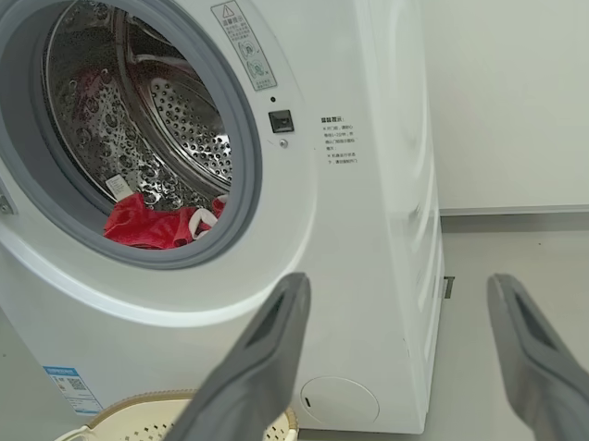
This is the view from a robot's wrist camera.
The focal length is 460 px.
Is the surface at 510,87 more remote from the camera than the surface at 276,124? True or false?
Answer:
True
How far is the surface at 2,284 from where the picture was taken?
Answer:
Approximately 67.3cm
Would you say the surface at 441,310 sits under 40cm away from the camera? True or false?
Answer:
False
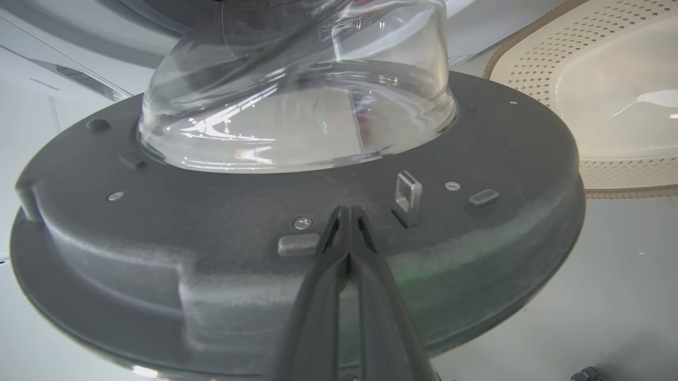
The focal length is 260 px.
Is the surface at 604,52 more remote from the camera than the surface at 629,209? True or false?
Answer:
False
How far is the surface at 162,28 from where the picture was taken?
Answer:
Approximately 26.9cm
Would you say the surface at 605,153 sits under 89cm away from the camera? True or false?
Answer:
True
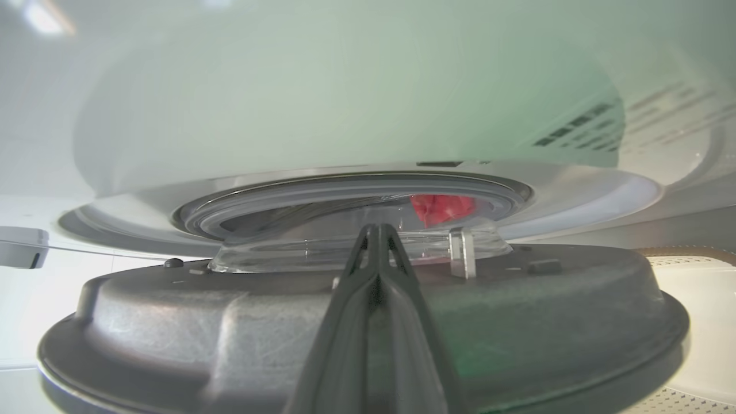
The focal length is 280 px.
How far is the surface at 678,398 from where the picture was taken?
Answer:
Approximately 34.5cm
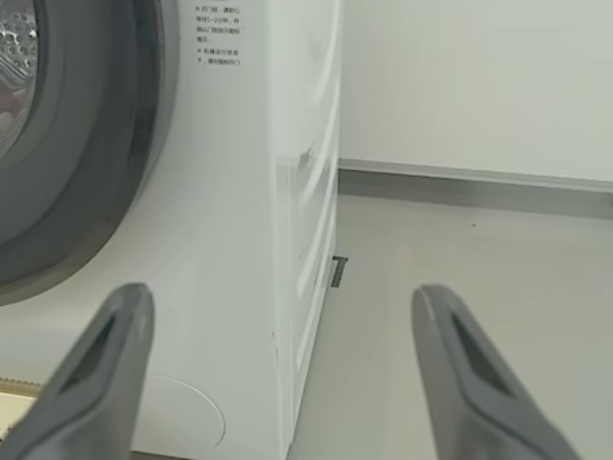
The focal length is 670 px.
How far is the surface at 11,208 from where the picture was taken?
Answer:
Approximately 46.8cm
